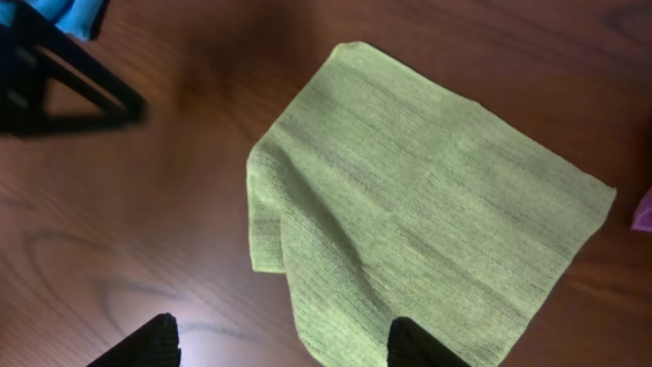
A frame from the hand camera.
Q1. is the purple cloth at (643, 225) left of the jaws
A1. No.

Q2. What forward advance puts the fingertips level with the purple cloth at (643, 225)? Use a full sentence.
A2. In the gripper's forward direction, the gap from the tips to the purple cloth at (643, 225) measures 21.9 cm.

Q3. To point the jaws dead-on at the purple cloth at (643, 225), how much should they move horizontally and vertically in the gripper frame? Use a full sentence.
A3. To line the gripper up with the purple cloth at (643, 225) in its own frame, it should move 31.4 cm to the right and 7.8 cm down.

